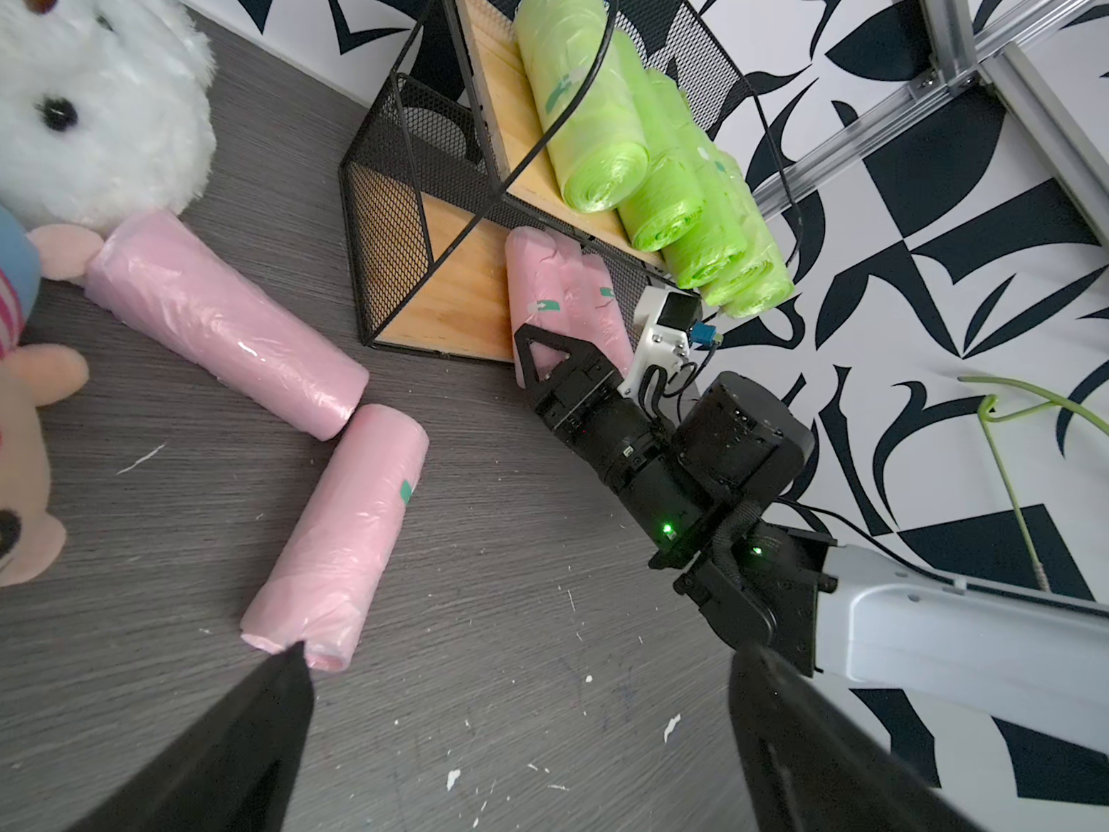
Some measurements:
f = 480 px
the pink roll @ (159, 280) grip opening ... 2 inches
